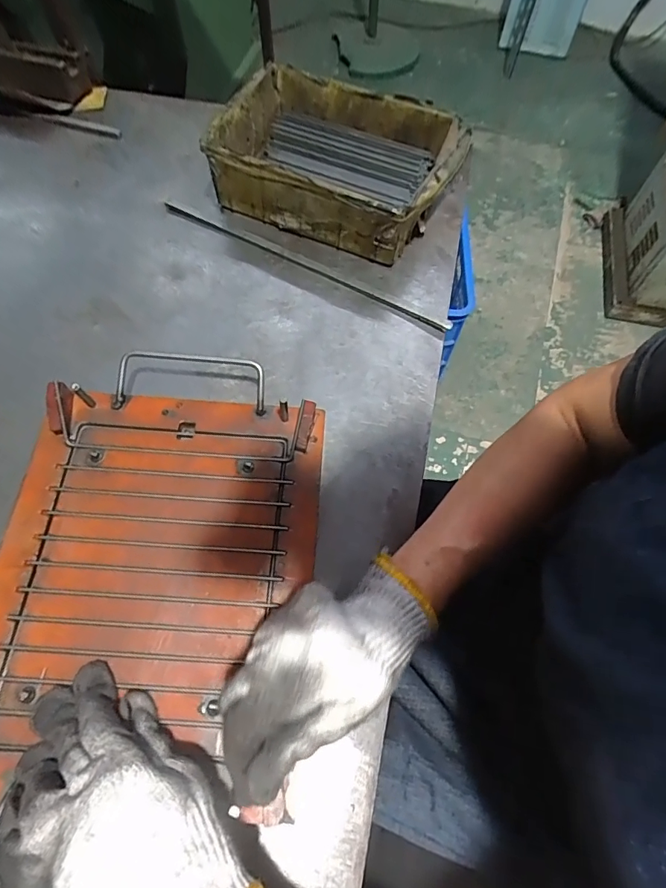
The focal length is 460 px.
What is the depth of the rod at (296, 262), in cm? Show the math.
Edge pixels: (164, 202), (449, 328)
Real span ≈ 34.8 cm
Span in pixels = sqrt((449 - 164)^2 + (328 - 202)^2) = 312 px
Distance from the camera = focal length * real span / span in pixels = 460 * 34.8 / 312 = 51.3 cm
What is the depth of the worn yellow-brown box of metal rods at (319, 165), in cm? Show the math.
Edge pixels: (213, 119), (440, 199)
Real span ≈ 27.7 cm
Span in pixels = sqrt((440 - 213)^2 + (199 - 119)^2) = 241 px
Distance from the camera = focal length * real span / span in pixels = 460 * 27.7 / 241 = 52.9 cm
